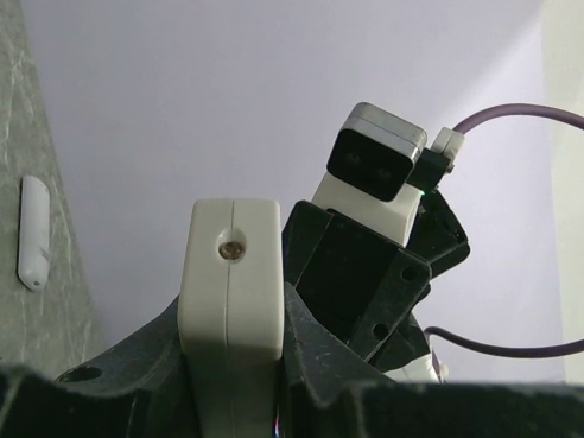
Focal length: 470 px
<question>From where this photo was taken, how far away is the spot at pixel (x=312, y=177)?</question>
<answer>0.800 meters.</answer>
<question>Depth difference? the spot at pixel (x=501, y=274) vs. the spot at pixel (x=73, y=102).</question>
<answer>0.176 meters.</answer>
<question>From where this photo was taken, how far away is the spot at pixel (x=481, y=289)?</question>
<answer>0.898 meters.</answer>
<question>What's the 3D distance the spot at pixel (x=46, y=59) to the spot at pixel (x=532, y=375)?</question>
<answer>1.072 meters.</answer>
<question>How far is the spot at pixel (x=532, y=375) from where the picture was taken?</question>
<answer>0.955 meters.</answer>
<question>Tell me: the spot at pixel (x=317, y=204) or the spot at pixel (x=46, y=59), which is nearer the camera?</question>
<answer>The spot at pixel (x=317, y=204).</answer>
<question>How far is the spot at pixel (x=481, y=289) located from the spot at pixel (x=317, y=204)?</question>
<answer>0.731 meters.</answer>
